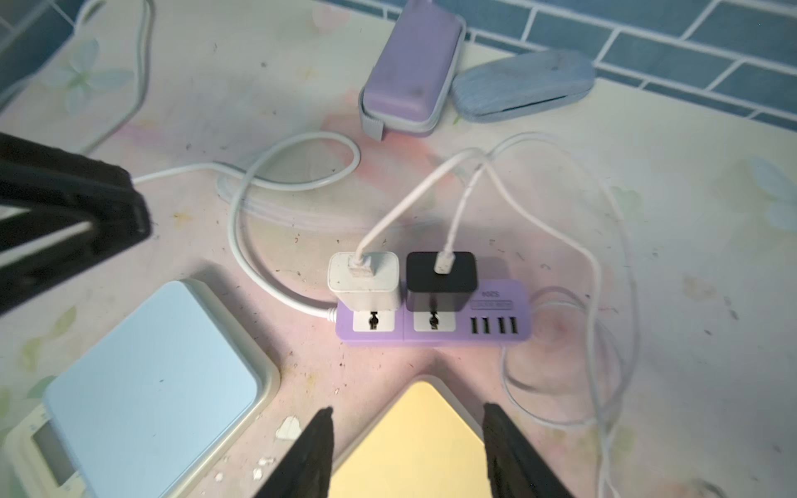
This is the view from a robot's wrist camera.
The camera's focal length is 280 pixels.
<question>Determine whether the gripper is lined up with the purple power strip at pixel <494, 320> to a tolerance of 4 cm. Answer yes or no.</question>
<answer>No</answer>
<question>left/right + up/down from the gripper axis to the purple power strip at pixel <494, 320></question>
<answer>Right: 7.3 cm, down: 5.6 cm</answer>
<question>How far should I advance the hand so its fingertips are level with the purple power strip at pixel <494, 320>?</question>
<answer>12.1 cm</answer>
